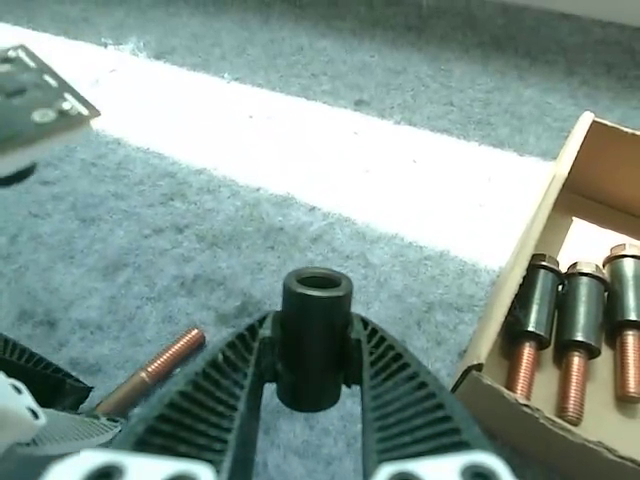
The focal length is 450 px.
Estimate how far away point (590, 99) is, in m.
0.312
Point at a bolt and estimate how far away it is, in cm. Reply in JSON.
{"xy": [621, 264], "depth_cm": 21.2}
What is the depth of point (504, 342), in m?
0.205
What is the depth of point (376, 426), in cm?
8.7
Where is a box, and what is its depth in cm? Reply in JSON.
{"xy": [587, 212], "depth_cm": 25.1}
